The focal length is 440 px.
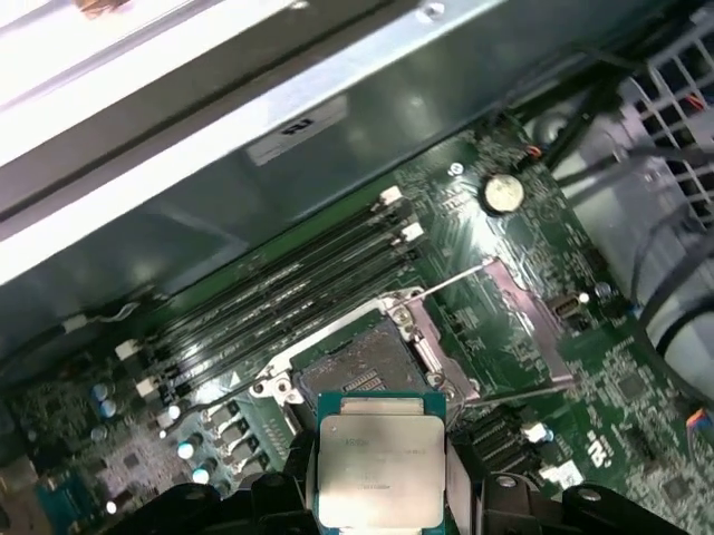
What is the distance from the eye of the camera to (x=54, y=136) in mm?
78

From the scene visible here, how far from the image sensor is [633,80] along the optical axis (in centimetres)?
23.5

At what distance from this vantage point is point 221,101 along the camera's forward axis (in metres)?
0.08

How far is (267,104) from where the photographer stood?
81 millimetres

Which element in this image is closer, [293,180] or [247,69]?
[247,69]

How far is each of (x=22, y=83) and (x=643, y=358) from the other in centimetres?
37.6

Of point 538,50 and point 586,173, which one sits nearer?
point 538,50

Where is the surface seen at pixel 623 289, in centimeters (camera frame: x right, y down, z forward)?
(14.6, 0.9, 24.0)

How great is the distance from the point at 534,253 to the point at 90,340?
236 millimetres

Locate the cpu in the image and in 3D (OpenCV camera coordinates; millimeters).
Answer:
[378,457], at (8, 62, 149)

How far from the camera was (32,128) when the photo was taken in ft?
0.81

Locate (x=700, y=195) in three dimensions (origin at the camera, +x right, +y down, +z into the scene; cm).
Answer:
(18.5, -4.2, 23.4)

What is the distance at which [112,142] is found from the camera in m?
0.08

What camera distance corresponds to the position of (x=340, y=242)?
228mm

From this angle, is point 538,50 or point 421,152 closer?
point 538,50

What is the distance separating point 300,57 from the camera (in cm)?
8.1

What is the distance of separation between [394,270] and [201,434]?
5.12 inches

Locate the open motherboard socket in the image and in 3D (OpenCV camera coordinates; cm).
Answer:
[364, 363], at (0.4, 4.6, 22.7)
